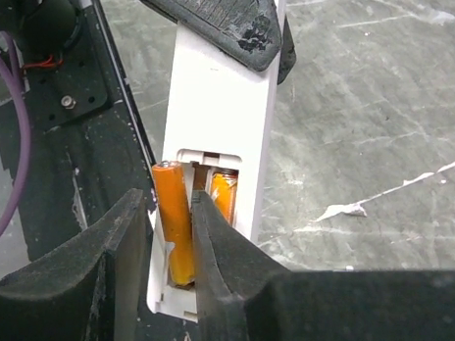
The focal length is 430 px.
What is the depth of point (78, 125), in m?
0.382
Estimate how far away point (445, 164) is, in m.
0.308
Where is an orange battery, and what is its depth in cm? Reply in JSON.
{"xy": [168, 171], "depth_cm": 13.9}
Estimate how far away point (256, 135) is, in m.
0.142
